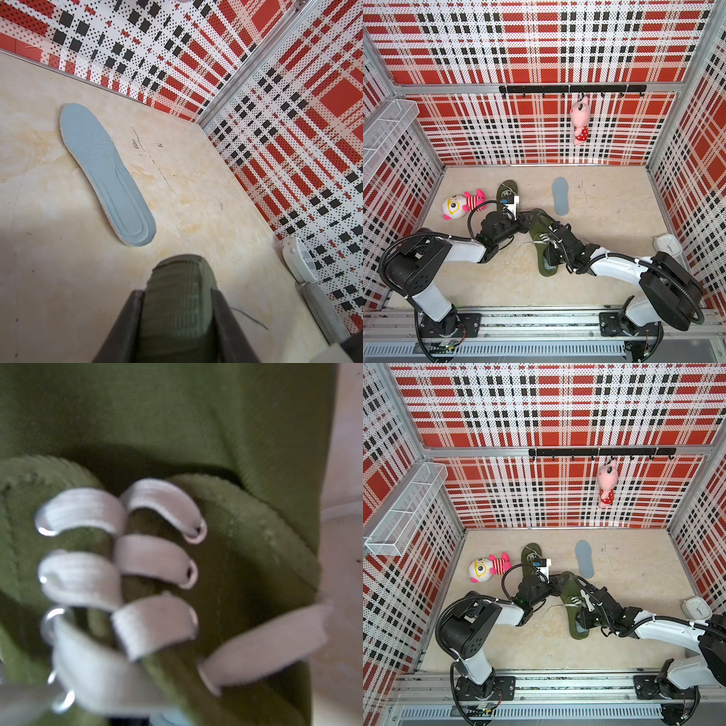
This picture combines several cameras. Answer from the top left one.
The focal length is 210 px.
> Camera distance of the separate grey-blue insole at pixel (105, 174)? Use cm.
I'd estimate 29.1 cm.
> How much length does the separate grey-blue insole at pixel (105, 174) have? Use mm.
Somewhere around 233 mm.
